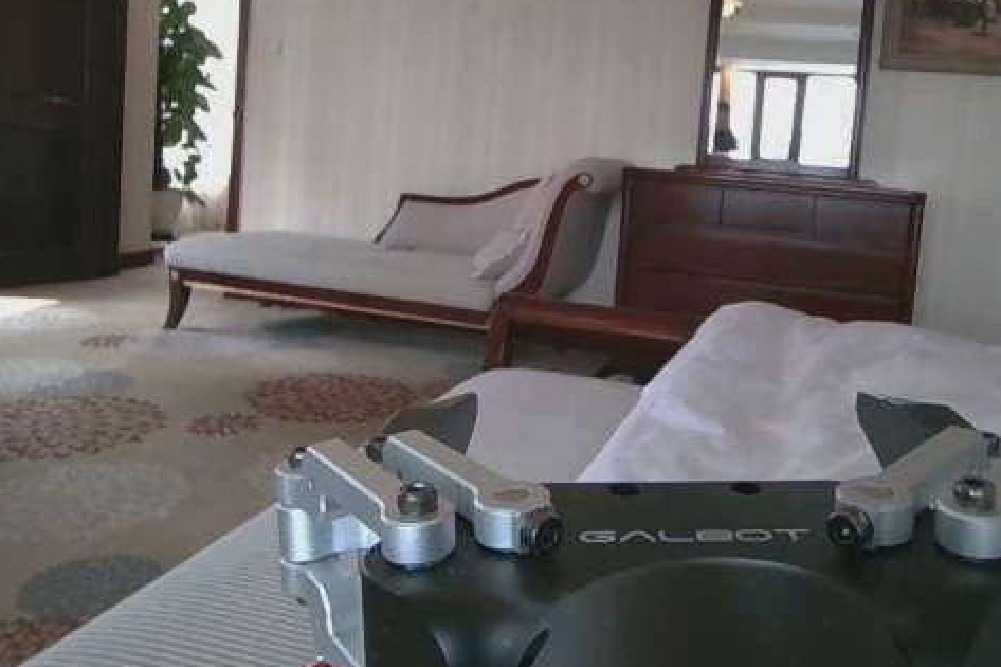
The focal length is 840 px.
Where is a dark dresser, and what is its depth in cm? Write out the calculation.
Location: (712, 238)
Opposite edges: (620, 235), (918, 257)
Apparent size = sqrt((918 - 620)^2 + (257 - 235)^2) = 299 px
Actual size ≈ 112.3 cm
Depth = focal length * actual size / apparent size = 840 * 112.3 / 299 = 315.5 cm
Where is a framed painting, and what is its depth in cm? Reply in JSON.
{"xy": [985, 1], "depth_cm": 337.5}
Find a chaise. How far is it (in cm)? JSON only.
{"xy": [538, 233], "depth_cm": 309.6}
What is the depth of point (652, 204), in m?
3.27
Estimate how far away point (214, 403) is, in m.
2.65
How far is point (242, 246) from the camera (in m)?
3.44
